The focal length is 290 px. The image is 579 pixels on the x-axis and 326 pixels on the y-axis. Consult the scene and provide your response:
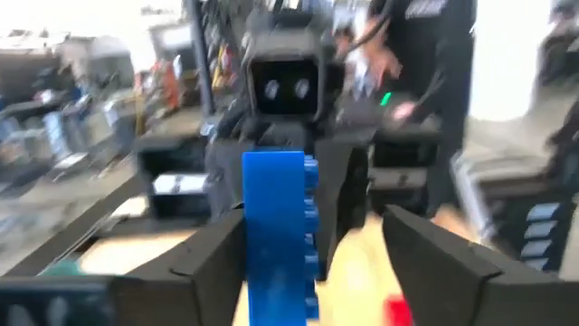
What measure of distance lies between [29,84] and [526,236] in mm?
4717

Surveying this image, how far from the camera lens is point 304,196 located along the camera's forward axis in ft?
0.32

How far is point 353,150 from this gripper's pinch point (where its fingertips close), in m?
0.06

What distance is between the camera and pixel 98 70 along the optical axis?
13.258 feet

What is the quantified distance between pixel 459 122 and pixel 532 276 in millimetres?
515

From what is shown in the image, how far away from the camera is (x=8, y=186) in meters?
3.35

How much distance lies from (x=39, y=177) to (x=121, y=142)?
0.99m

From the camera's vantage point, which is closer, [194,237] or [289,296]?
[194,237]

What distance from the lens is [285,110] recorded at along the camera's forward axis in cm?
18.4

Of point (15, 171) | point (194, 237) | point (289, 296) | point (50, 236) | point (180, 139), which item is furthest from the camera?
point (15, 171)

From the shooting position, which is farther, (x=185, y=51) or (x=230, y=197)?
(x=185, y=51)

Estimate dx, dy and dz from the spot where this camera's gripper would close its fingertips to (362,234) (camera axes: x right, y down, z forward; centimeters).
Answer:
(11.6, 10.3, 41.6)

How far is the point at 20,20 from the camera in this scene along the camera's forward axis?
11.602 feet

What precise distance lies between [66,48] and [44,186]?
1806 millimetres

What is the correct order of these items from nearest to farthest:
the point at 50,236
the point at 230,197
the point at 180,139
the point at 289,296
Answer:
1. the point at 289,296
2. the point at 230,197
3. the point at 180,139
4. the point at 50,236

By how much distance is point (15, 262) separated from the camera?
2029 millimetres

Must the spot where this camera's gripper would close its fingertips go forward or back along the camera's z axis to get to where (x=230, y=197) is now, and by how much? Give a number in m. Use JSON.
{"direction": "forward", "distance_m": 0.039}

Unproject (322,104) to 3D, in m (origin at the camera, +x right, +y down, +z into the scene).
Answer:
(0.019, -0.038, 0.181)

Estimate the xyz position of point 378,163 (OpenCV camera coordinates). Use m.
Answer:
(0.056, -0.001, 0.189)

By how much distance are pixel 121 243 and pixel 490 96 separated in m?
4.24

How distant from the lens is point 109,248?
57.6 cm

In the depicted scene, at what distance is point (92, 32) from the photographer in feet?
13.06

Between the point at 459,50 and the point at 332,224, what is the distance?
1.544ft

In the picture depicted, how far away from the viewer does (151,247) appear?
0.56 meters

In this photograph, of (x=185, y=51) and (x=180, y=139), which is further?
(x=185, y=51)

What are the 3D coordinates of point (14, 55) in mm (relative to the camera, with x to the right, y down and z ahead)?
(-3209, -1268, 3355)

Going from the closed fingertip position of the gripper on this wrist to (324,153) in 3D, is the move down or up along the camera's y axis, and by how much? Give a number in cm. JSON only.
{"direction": "up", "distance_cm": 2.6}
